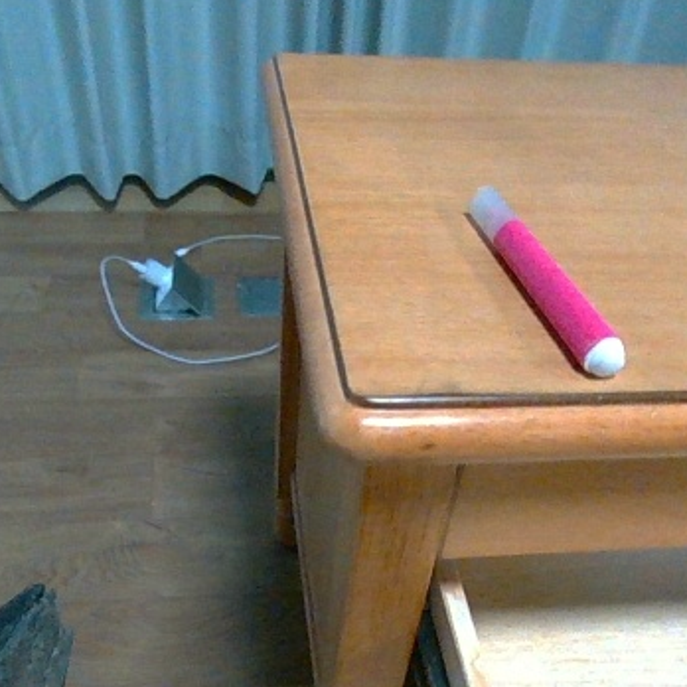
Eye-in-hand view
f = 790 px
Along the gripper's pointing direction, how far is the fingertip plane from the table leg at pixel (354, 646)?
20.6 centimeters
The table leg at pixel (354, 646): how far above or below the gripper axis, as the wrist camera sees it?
down: 19.6 centimeters
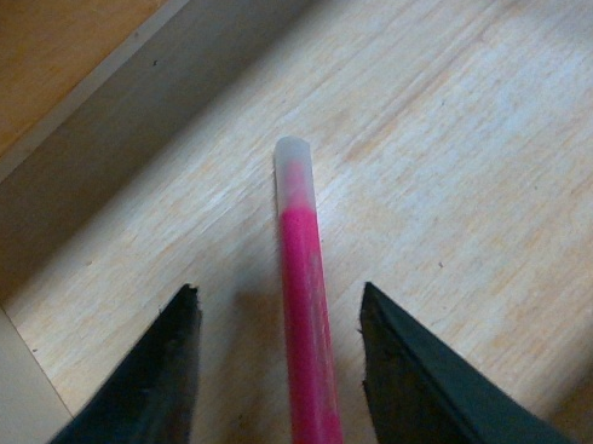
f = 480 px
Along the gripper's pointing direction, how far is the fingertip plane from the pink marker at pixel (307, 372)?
3.5 centimeters
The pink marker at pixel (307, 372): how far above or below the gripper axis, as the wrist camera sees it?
down: 5.7 centimeters
